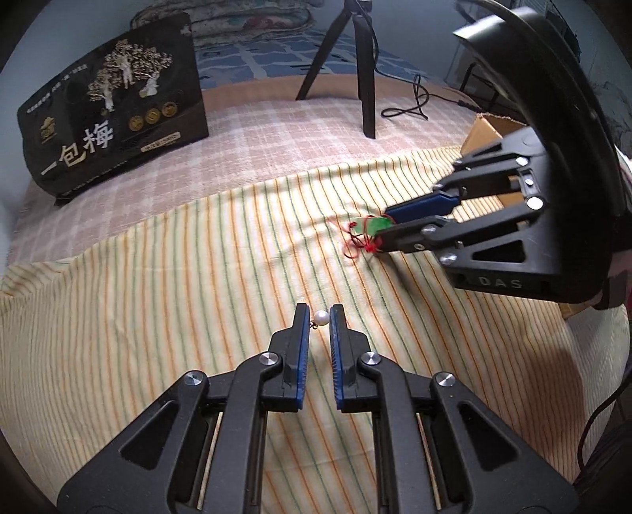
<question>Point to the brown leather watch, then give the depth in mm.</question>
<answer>not in view</answer>
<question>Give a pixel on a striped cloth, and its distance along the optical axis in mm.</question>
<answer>(158, 316), 127 millimeters</answer>
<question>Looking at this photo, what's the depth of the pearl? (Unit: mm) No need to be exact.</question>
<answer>128</answer>
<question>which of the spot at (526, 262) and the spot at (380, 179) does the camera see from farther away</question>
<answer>spot at (380, 179)</answer>
